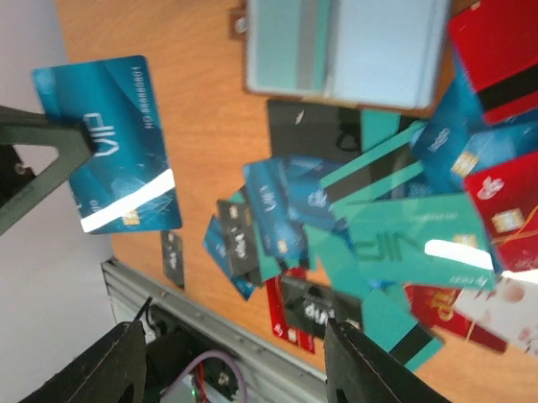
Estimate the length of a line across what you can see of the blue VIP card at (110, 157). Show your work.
Physical size ~ 8.2 cm
Edge pixels: (88, 62), (127, 231)
Size in the image = sqrt((127 - 88)**2 + (231 - 62)**2) = 173 px
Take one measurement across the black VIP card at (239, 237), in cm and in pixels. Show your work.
Physical size ~ 7.4 cm
Edge pixels: (232, 202), (247, 273)
Size in the image = sqrt((247 - 232)**2 + (273 - 202)**2) = 73 px
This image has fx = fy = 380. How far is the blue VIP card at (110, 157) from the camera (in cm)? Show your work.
Depth = focal length * physical size / size in the image = 380 * 8.2 / 173 = 18.0 cm
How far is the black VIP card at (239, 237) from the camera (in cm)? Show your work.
Depth = focal length * physical size / size in the image = 380 * 7.4 / 73 = 38.5 cm
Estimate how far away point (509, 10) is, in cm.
16.1
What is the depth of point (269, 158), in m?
0.309
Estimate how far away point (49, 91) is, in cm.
16.6
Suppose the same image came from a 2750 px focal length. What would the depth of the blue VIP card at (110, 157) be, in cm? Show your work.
Depth = focal length * physical size / size in the image = 2750 * 8.2 / 173 = 130.3 cm
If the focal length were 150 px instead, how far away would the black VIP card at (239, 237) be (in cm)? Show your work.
Depth = focal length * physical size / size in the image = 150 * 7.4 / 73 = 15.2 cm
